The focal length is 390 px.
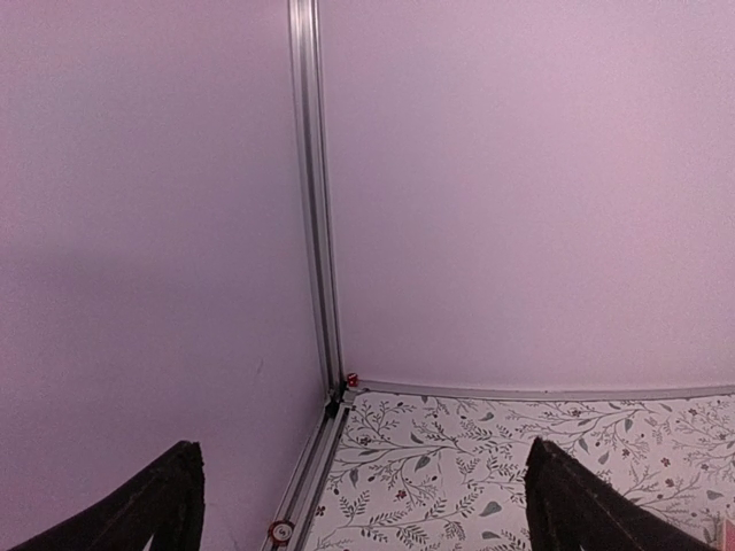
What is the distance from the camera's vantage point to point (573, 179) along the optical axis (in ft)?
1.524

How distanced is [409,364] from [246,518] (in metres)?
0.362

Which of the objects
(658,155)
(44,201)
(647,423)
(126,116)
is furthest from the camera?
(647,423)

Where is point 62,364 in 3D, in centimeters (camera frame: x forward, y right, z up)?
(17.5, -17.3, -5.4)

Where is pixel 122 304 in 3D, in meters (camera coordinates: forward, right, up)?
(0.226, -0.160, -0.023)

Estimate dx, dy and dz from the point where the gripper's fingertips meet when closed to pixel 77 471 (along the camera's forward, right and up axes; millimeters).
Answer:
(81, -177, -72)

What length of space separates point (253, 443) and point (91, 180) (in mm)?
339

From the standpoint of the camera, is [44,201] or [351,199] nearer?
[44,201]

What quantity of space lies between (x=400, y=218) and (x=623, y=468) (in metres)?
0.493

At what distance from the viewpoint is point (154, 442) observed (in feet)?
0.823

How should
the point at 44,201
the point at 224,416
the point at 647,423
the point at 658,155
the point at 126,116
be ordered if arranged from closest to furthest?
the point at 44,201, the point at 126,116, the point at 224,416, the point at 658,155, the point at 647,423

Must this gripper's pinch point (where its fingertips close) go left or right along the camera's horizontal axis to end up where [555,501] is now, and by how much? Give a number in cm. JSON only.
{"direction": "right", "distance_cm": 4.5}

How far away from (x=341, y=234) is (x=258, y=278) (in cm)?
17.9

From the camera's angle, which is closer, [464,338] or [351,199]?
[351,199]

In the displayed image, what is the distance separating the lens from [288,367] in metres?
0.515

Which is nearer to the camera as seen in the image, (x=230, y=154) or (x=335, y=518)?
(x=230, y=154)

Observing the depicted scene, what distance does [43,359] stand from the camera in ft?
0.527

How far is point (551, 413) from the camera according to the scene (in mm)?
547

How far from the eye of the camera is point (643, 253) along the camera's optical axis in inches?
18.84

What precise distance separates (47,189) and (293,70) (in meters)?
0.375

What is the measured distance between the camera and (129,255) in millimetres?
230

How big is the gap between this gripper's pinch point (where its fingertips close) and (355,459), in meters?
0.463

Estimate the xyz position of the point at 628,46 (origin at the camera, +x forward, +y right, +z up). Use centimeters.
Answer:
(37.0, 34.5, 29.1)

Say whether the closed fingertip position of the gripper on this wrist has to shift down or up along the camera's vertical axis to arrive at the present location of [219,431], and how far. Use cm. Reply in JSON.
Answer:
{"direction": "down", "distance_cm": 10.6}

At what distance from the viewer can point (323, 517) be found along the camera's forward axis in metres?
0.421

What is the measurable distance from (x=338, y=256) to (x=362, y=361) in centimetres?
19.5

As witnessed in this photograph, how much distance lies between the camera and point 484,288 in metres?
0.558
